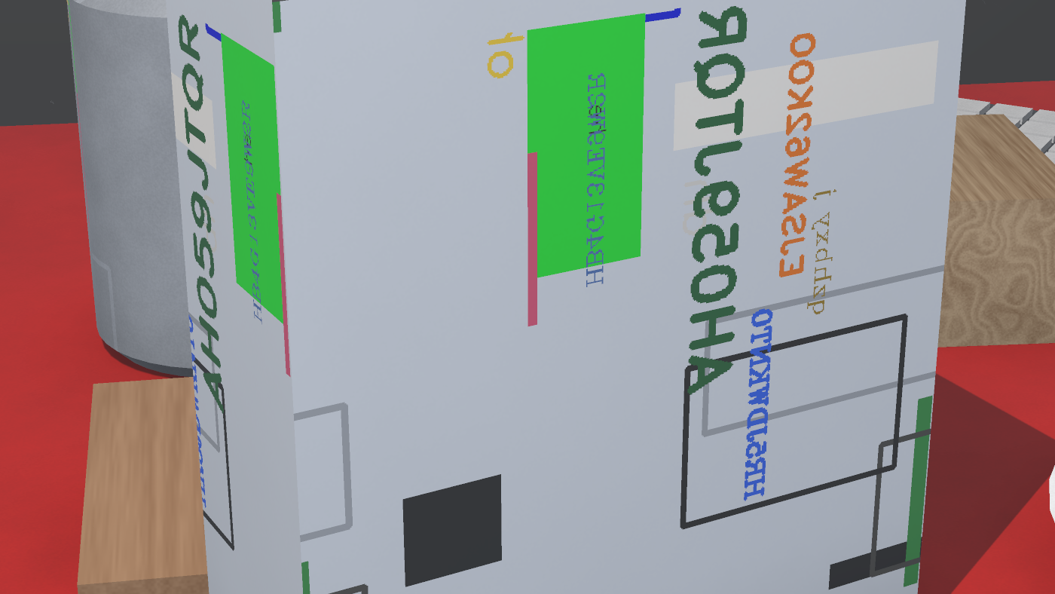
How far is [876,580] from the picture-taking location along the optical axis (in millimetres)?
495

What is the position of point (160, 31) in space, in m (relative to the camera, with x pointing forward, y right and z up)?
(0.607, -0.111, 0.080)

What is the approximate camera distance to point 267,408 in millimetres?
410

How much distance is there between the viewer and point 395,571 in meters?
0.422

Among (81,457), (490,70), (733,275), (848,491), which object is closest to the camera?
(490,70)

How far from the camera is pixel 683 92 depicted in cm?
41.7

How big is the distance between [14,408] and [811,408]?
11.22 inches

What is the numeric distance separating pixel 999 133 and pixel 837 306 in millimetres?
292

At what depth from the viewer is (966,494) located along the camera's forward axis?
580 millimetres

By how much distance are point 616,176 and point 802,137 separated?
47mm

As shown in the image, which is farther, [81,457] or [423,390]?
[81,457]

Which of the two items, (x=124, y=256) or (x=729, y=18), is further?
(x=124, y=256)

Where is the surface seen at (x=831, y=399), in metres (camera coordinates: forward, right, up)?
(0.467, 0.071, -0.024)

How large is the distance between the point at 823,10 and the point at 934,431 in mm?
225

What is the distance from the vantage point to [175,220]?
2.066ft

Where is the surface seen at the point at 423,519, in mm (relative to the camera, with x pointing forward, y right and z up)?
(421, -22, -47)

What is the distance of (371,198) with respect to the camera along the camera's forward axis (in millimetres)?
389

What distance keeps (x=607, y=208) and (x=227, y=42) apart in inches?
3.37

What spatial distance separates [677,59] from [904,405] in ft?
0.380

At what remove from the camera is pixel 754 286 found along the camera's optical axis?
1.456ft

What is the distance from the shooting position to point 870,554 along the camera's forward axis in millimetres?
491

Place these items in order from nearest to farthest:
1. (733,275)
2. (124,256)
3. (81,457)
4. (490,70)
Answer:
(490,70)
(733,275)
(81,457)
(124,256)

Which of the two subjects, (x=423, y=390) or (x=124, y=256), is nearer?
(x=423, y=390)
